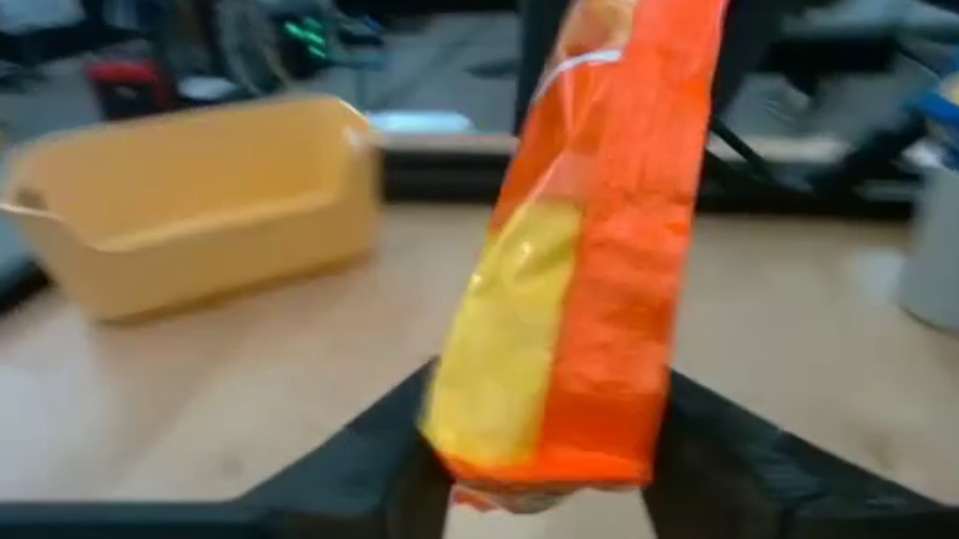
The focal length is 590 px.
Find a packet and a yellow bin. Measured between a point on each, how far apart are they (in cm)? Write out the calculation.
Packet: at (548, 384), depth ≈ 7.1 cm
Yellow bin: at (176, 209), depth ≈ 41.9 cm
Gap across the image ≈ 24.1 cm
Depth gap = 41.9 − 7.1 = 34.8 cm
Straight-line distance = √(gap across the image² + depth gap²) = √(24.1² + 34.8²) = 42.3 cm
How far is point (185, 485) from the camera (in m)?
0.235
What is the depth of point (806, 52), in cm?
69.3
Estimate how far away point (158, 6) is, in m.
3.560
